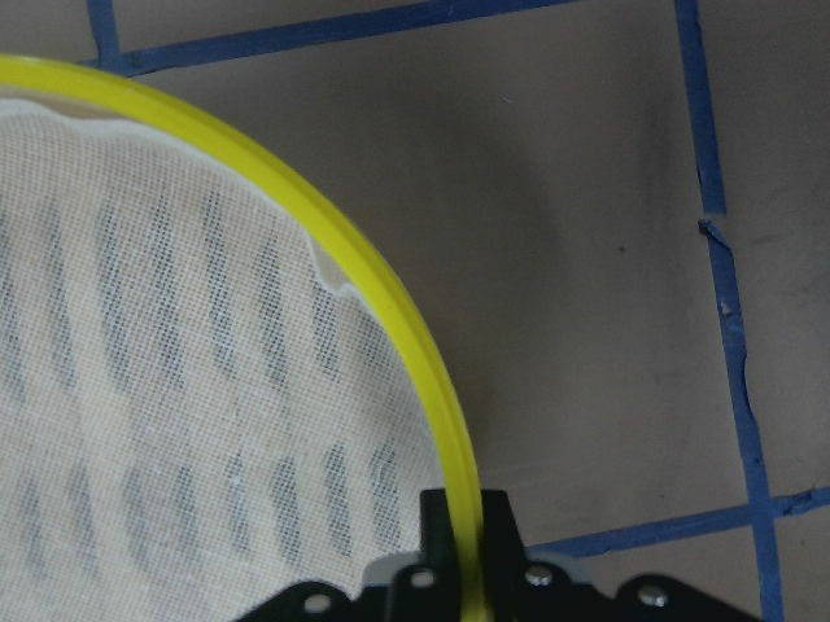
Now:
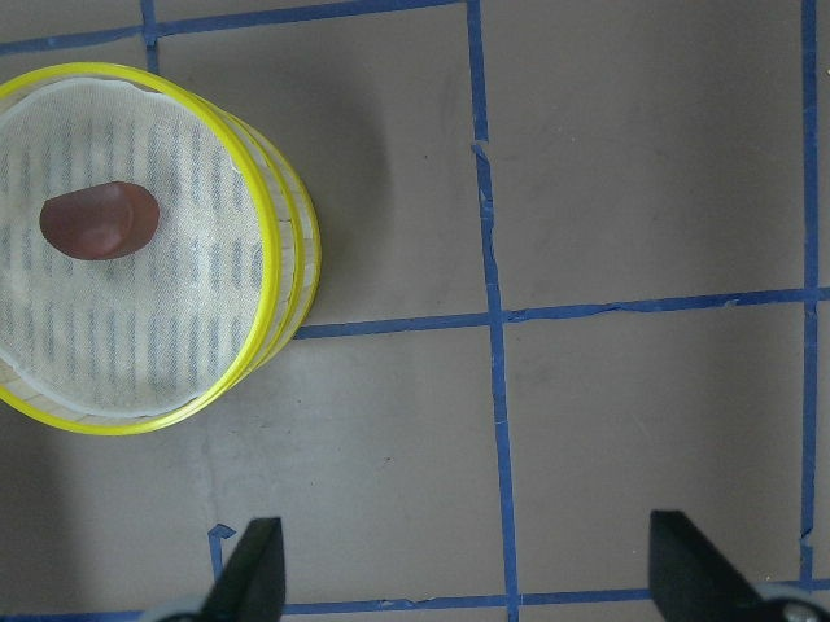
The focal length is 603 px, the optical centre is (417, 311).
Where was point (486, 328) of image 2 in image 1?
[747, 530]
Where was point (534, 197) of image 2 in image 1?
[810, 301]
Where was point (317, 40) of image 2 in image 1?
[419, 65]
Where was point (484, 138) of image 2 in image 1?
[719, 209]
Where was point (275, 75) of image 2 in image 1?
[349, 130]
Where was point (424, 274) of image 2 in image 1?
[635, 449]
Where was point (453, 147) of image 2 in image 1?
[668, 228]
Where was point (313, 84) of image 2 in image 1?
[417, 141]
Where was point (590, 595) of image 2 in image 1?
out of view
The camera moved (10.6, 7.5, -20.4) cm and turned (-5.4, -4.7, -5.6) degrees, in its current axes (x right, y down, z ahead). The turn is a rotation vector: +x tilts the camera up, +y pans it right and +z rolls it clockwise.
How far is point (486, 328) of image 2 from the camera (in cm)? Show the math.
Same point in image 1: (747, 530)
Lens distortion: small
With the camera's turn undone = (747, 530) rotated by (5.4, 4.7, 5.6) degrees = (781, 510)
Disparity in x = 781 − 486 = 295 px
Pixels from centre = 781 − 417 = 364 px
Depth = (focal length × move right − pixels from centre × move ahead) / disparity = (603 × 10.6 − 364 × (-20.4)) / 295 = (6391.8 − (-7425.6)) / 295 = 13817.4 / 295 = 46.8 cm
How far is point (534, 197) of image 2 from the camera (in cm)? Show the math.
Same point in image 1: (810, 301)
Lens distortion: small
With the camera's turn undone = (810, 301) rotated by (5.4, 4.7, 5.6) degrees = (888, 285)
Disparity in x = 888 − 534 = 354 px
Pixels from centre = 888 − 417 = 471 px
Depth = (focal length × move right − pixels from centre × move ahead) / disparity = (603 × 10.6 − 471 × (-20.4)) / 354 = (6391.8 − (-9608.4)) / 354 = 16000.2 / 354 = 45.2 cm
